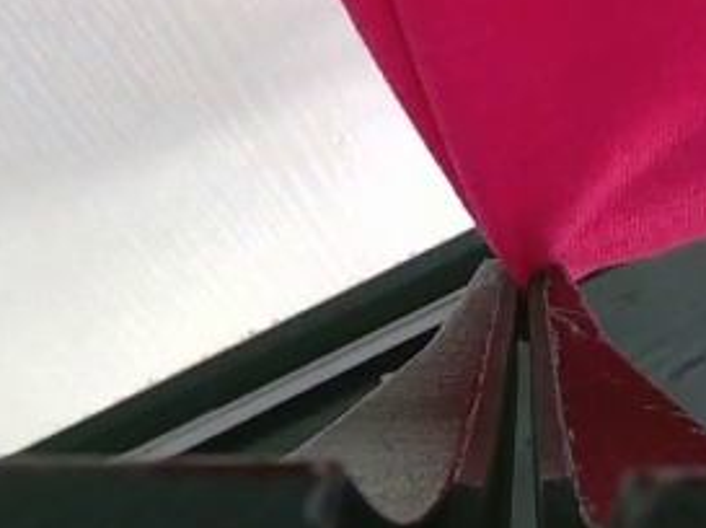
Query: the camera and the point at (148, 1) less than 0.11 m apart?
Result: no
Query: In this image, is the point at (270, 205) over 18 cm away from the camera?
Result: yes
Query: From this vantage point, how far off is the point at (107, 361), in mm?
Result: The point at (107, 361) sits about 294 mm away.
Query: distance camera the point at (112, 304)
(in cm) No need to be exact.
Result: Somewhere near 28 cm.
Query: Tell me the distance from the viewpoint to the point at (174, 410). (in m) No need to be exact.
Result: 0.31 m, roughly.
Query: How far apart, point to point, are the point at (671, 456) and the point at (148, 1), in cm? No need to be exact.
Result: About 18 cm.
